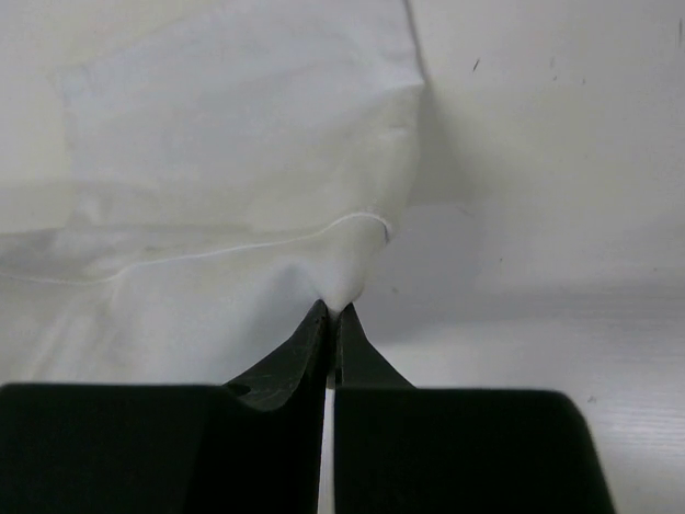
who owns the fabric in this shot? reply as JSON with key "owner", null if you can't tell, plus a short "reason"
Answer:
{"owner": null, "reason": "can't tell ownership from the photo"}
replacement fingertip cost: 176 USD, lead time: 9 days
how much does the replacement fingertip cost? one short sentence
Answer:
The replacement fingertip costs 176 USD.
Checking: how far is the cloth at (233, 161) from my camera right now, in cm? Leave out the unit.
Answer:
33.8
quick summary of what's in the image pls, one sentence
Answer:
A black two-fingered gripper is pinching a piece of white cloth above a pale surface with a few small dark marks.
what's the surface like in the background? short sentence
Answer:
It's a plain whitish surface with some small dark marks on it.
